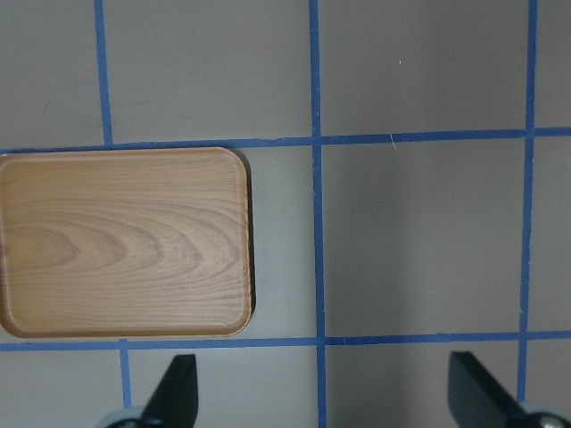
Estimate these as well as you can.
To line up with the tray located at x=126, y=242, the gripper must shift left.
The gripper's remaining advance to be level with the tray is 0.337 m.
